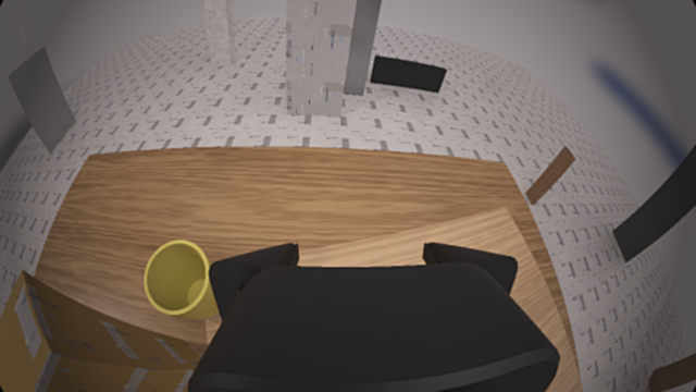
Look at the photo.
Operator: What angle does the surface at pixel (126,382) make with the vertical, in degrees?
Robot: 0
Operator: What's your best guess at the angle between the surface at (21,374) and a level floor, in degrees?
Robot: 0
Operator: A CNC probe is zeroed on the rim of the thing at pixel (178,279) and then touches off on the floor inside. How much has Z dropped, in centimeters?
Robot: 8.4
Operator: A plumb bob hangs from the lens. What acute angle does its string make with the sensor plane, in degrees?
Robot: 52
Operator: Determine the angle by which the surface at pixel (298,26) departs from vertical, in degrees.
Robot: 0
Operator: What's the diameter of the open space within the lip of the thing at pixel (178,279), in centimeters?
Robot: 7.6
